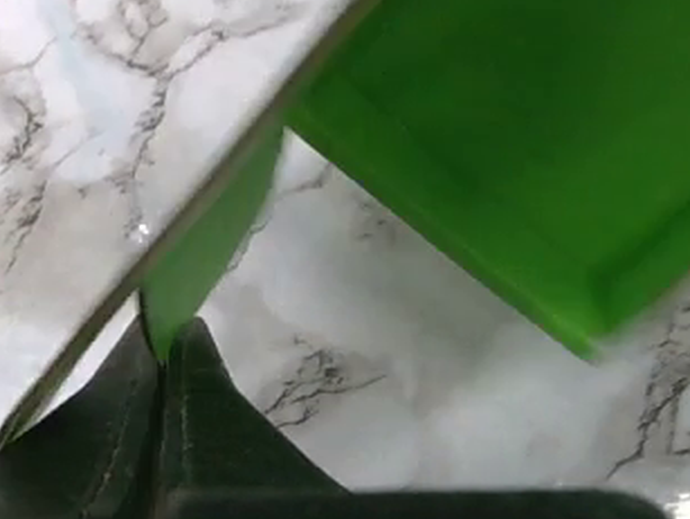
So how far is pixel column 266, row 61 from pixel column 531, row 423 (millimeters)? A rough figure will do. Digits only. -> 114
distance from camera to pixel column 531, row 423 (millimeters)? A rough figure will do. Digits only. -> 218
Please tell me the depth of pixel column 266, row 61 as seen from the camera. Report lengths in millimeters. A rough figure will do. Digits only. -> 236
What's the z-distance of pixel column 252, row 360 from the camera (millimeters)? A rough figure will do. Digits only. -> 214
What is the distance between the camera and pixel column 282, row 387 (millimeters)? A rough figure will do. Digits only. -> 213
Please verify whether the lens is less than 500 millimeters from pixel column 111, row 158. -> yes
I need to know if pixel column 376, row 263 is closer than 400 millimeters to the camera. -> yes
